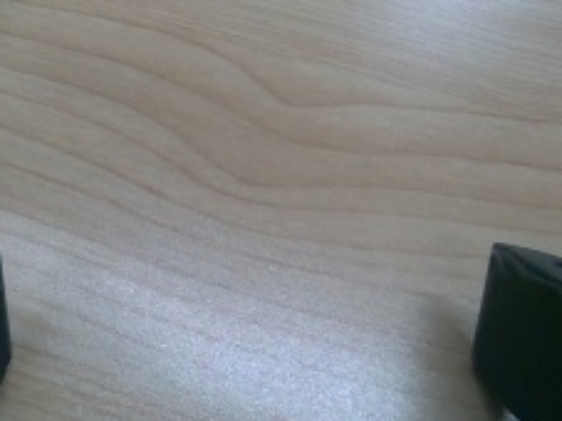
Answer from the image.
Operator: camera to the spot at pixel (132,229) distance pls
Use a full sentence.
Robot: The photo places the spot at pixel (132,229) at a depth of 11.1cm.
Operator: how far the spot at pixel (224,253) from the spot at pixel (107,48)
Use a full sentence.
Robot: The 3D distance between the spot at pixel (224,253) and the spot at pixel (107,48) comes to 6.5cm.
Operator: Would you say the spot at pixel (229,397) lies more than 5cm from where the camera is? True or false?
Robot: True
Operator: Distance of the spot at pixel (21,352) from the lens? Use a full sentence.
Robot: The distance from the camera to the spot at pixel (21,352) is 9.5cm.
